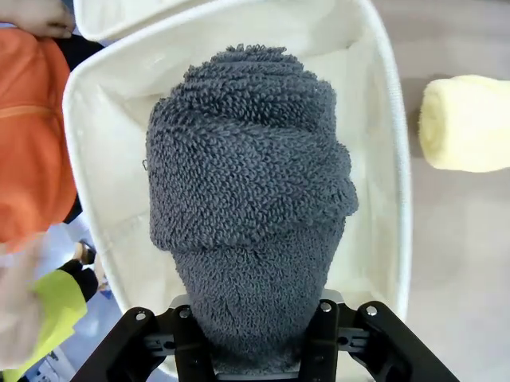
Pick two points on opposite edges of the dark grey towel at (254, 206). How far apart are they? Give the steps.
Real span ≈ 6.4 cm
Opposite edges: (150, 213), (357, 200)
Apparent span = √((357 − 150)² + (213 − 200)²) = 207 px
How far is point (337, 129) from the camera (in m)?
0.261
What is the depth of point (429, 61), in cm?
21.9
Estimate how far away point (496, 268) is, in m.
0.252
